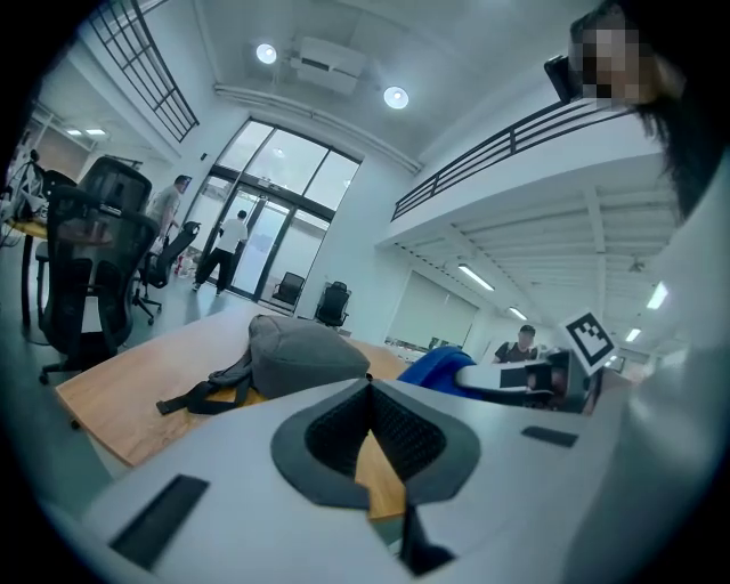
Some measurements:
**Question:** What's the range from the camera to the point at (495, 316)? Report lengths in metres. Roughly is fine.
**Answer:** Somewhere near 5.64m.

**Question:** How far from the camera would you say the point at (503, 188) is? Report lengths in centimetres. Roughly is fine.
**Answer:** 126cm.

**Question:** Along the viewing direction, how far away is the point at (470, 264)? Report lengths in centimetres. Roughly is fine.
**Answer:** The depth is 339cm.

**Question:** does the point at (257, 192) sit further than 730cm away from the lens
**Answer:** no

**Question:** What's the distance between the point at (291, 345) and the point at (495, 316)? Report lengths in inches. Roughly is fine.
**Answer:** Roughly 289in in a straight line.

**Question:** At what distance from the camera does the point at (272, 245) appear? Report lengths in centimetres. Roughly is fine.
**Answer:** 375cm, roughly.

